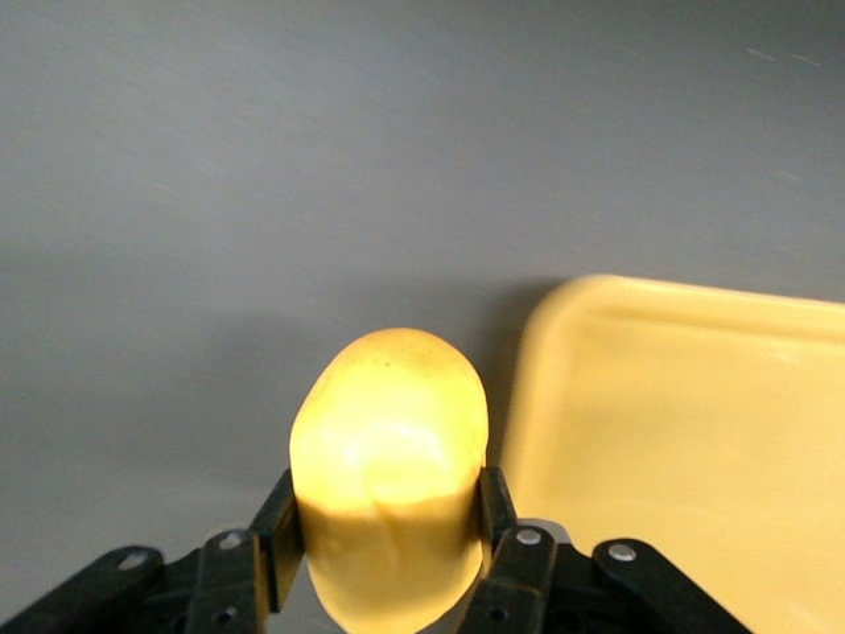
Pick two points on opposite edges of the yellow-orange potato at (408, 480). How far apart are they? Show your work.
Physical size ~ 5.1 cm
Edges: (292, 480), (477, 480)
Size in the image = 477 - 292 = 185 px
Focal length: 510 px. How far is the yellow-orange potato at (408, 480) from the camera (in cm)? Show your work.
Depth = focal length * physical size / size in the image = 510 * 5.1 / 185 = 14.1 cm
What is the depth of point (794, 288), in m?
0.266
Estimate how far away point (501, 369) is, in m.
0.269
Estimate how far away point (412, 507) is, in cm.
13.3
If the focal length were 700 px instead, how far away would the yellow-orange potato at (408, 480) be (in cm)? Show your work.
Depth = focal length * physical size / size in the image = 700 * 5.1 / 185 = 19.3 cm
